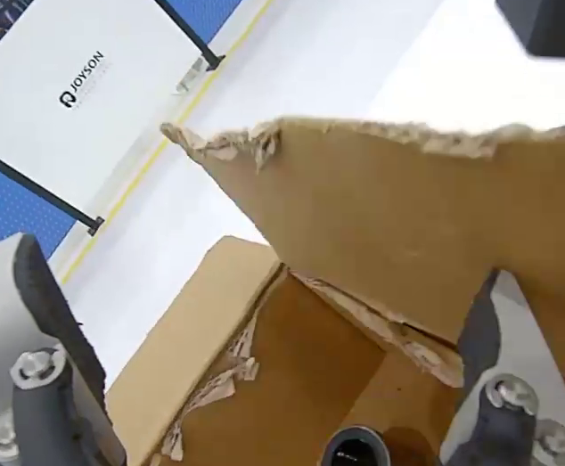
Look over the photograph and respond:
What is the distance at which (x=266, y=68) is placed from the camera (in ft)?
8.538

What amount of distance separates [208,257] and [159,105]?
2.888 metres

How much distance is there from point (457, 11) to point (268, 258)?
510mm

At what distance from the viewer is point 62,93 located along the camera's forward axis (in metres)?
2.588

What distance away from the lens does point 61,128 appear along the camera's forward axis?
8.599ft

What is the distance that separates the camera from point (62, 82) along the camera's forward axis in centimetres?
256.9

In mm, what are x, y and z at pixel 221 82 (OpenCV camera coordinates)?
(-413, -1018, 2912)

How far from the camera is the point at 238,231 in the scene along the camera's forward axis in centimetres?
182.5

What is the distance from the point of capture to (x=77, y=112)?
8.725 feet

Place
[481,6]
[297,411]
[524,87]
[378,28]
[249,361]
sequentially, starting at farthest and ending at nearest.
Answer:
[378,28], [481,6], [524,87], [297,411], [249,361]

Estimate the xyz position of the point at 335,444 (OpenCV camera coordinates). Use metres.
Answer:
(0.036, 0.143, 0.284)

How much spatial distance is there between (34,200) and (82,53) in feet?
3.174

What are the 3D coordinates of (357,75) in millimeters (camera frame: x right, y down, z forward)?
(341, -714, 1970)

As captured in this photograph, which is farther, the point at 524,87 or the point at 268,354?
the point at 524,87

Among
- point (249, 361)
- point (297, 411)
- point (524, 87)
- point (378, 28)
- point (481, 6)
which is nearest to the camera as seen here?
point (249, 361)

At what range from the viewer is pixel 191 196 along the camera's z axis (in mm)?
2259

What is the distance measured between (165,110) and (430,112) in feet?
9.152

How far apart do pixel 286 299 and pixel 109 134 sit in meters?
2.855

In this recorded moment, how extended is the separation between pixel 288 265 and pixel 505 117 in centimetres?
31.2

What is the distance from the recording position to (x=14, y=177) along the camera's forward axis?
2.514 meters

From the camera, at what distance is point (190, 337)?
0.305 m

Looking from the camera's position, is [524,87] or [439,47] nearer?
[524,87]
